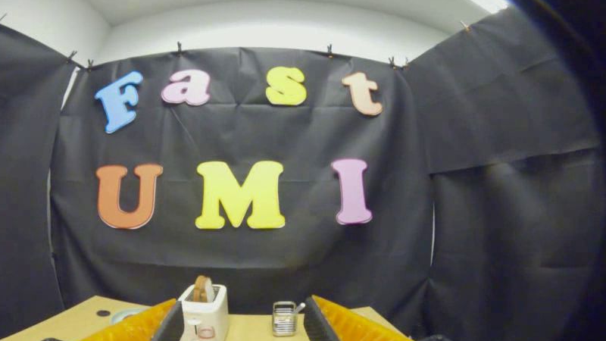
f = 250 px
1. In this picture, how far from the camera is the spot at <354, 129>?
roughly 1.103 m
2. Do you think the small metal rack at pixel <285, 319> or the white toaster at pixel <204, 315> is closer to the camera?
the white toaster
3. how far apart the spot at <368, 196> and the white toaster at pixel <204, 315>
roughly 0.774 m
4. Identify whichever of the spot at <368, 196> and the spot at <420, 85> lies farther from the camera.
the spot at <420, 85>
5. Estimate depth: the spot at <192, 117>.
roughly 1.026 m
